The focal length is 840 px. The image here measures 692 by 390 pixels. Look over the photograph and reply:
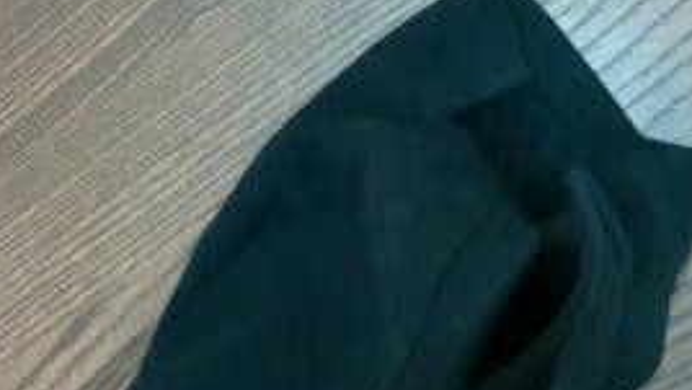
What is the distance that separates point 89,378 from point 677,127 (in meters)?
0.277

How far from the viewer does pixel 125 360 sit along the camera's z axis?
15.06 inches

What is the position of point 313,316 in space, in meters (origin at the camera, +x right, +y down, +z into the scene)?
(-0.012, 0.050, 0.350)

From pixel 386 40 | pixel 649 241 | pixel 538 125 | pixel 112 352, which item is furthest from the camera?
pixel 112 352

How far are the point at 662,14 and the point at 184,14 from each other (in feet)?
0.685

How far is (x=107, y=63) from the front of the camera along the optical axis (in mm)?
398

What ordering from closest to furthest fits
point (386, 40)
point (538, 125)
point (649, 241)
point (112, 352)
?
1. point (649, 241)
2. point (538, 125)
3. point (386, 40)
4. point (112, 352)

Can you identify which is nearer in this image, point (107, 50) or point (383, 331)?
point (383, 331)

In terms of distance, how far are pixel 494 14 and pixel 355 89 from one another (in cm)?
6.6

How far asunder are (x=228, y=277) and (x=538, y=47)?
0.162 metres

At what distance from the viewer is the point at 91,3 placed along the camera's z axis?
15.88 inches

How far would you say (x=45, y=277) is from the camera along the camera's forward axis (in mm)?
398

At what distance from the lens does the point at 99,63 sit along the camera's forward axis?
0.399 meters

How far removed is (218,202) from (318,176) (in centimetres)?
5.1

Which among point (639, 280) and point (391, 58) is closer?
point (639, 280)

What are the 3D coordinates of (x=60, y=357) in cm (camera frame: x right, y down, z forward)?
(-12.9, 7.4, 39.3)

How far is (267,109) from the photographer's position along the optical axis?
14.63 inches

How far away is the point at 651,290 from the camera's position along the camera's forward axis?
1.005 feet

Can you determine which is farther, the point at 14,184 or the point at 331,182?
the point at 14,184

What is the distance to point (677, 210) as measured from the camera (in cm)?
30.9

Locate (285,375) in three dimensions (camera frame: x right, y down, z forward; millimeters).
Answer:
(-24, 75, 353)

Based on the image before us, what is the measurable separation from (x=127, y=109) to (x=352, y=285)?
0.447ft

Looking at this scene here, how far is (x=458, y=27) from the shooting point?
1.124 feet
